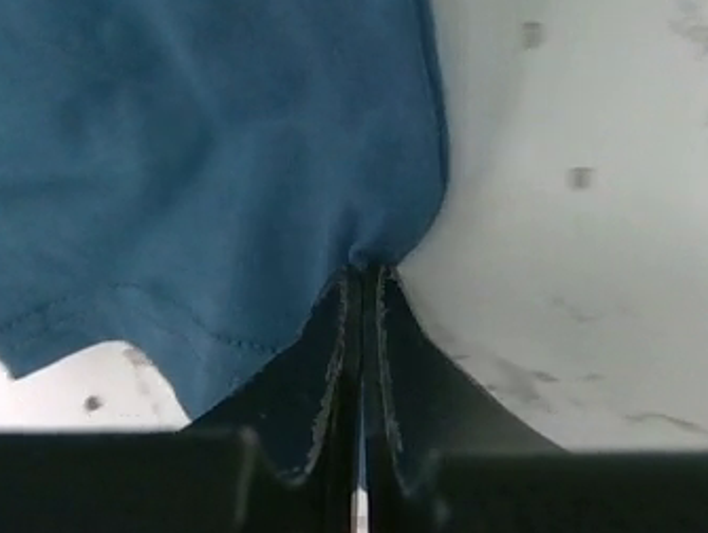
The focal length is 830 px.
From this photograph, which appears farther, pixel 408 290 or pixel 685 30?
pixel 408 290

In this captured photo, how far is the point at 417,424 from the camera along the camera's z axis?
8.1 centimetres

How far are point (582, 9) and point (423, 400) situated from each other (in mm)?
63

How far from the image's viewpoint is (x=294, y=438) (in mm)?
77

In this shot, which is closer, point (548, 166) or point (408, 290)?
point (548, 166)

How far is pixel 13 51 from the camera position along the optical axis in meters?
0.168

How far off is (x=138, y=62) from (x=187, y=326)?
2.36 inches

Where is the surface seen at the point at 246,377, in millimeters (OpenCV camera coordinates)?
(-23, 23, 182)

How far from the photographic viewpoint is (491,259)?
0.140 meters

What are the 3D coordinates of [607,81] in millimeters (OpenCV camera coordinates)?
(37, -27, 117)

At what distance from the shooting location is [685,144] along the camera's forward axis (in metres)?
0.114

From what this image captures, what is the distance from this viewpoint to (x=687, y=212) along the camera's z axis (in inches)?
4.62

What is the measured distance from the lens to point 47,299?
0.681 ft

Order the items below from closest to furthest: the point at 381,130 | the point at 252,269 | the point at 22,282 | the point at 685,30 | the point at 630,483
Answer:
the point at 630,483
the point at 685,30
the point at 381,130
the point at 252,269
the point at 22,282

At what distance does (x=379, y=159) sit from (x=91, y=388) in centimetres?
12.8

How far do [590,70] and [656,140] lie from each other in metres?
0.014

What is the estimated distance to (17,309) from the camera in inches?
8.33

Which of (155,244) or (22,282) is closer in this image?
(155,244)

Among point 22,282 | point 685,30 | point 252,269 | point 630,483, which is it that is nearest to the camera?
point 630,483

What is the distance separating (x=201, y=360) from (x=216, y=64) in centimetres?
6.9

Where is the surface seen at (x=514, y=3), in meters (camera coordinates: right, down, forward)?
(0.024, -0.040, 0.121)

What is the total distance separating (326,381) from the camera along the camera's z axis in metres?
0.094
